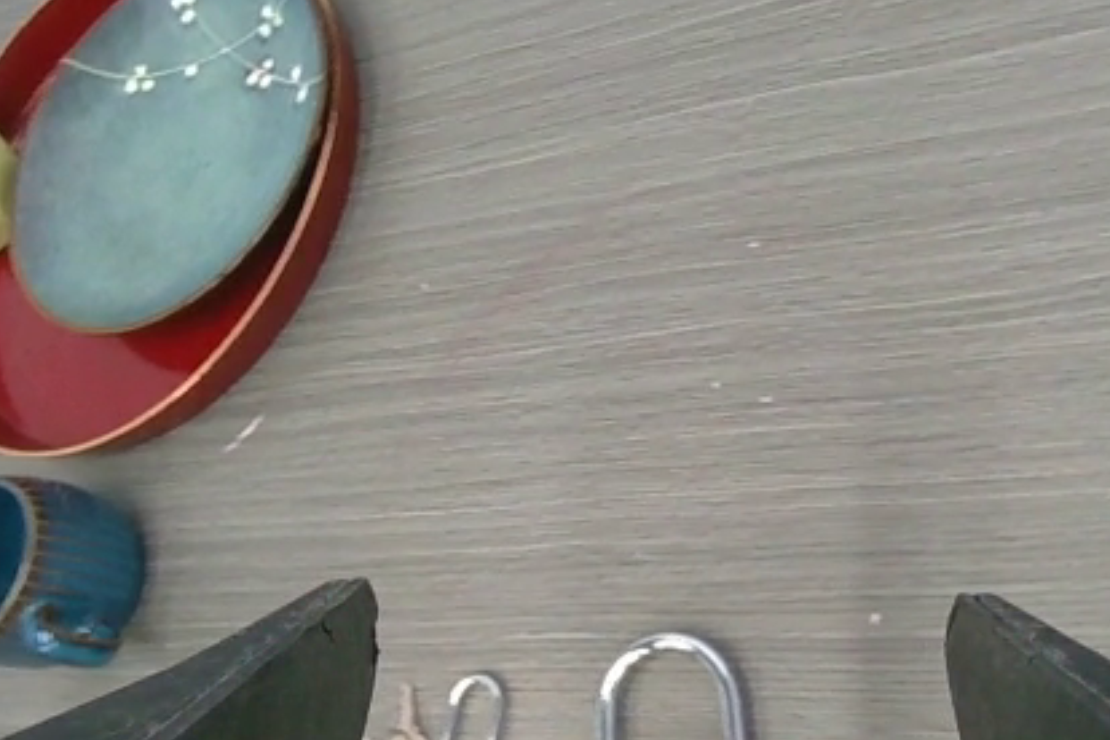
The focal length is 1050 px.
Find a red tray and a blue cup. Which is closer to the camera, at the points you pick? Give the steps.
Red tray: at (41, 390), depth ≈ 55.0 cm
Blue cup: at (30, 580), depth ≈ 43.6 cm
Depths: 43.6 < 55.0
Closer to the camera: blue cup
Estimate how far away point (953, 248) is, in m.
0.375
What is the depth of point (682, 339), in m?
0.409
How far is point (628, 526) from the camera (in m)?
0.399
